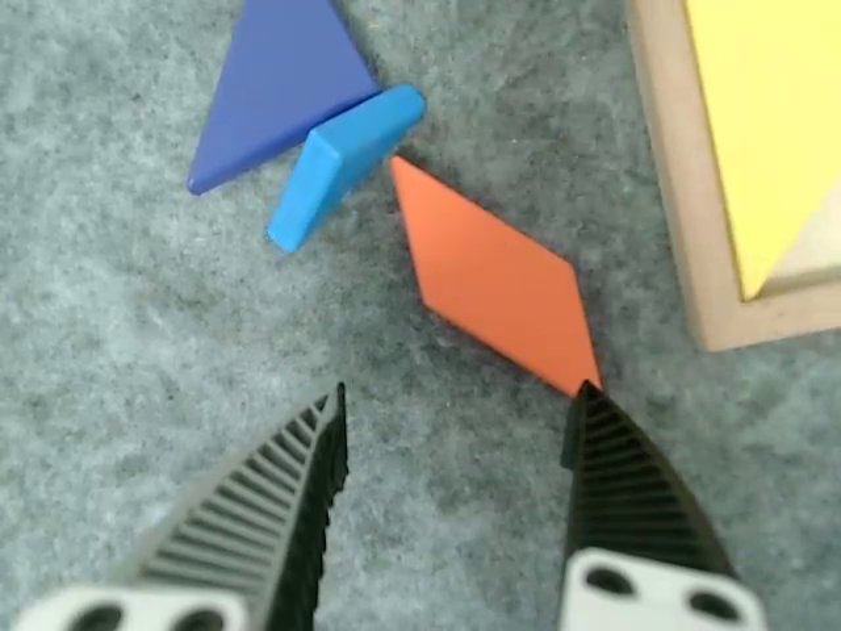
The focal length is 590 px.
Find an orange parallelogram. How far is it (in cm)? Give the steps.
Position in the image: (486, 276)
Edge pixels: (460, 328), (519, 233)
Apparent size = √((519 − 460)² + (328 − 233)²) = 112 px
True size ≈ 2.5 cm
Distance from the camera = focal length × true size ÷ apparent size = 590 × 2.5 ÷ 112 = 13.2 cm
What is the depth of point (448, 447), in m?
0.146
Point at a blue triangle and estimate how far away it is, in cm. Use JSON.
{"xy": [293, 71], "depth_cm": 13.4}
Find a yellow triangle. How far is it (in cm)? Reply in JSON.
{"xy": [769, 53], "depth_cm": 13.0}
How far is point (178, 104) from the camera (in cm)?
14.4
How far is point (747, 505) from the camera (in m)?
0.145
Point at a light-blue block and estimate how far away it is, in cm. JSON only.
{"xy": [343, 150], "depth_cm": 12.0}
